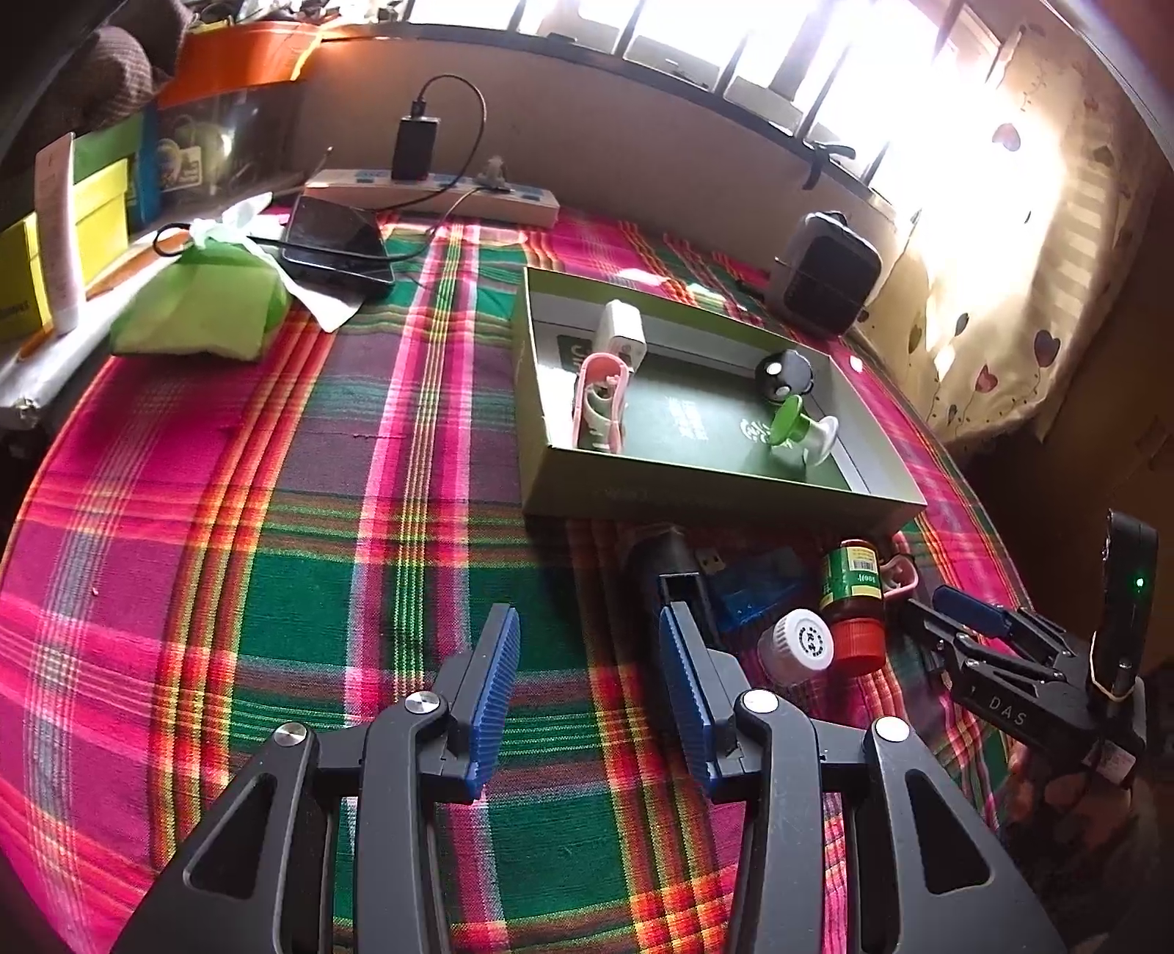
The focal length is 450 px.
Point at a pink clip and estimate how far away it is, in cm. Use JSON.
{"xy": [605, 369], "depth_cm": 20.3}
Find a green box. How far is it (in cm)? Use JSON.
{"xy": [679, 478], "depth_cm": 16.2}
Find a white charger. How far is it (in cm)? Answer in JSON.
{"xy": [621, 329], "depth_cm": 21.3}
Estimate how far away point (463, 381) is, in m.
0.207
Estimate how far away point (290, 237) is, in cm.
19.4
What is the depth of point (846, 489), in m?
0.259
